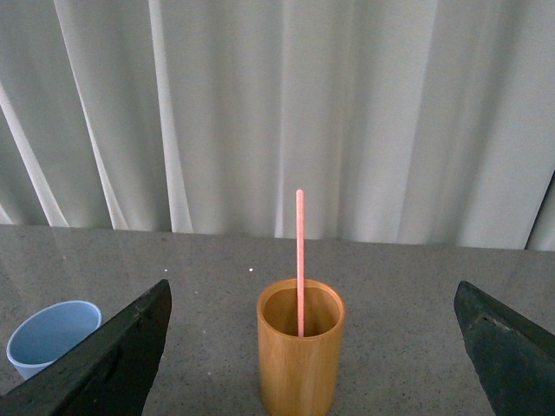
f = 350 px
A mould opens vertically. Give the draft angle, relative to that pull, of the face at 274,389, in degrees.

1

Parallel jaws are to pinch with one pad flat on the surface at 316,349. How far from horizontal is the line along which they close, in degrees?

1

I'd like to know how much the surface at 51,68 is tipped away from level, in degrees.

85

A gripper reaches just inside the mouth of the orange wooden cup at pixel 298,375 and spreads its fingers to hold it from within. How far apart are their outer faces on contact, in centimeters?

7.3

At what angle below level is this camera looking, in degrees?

28

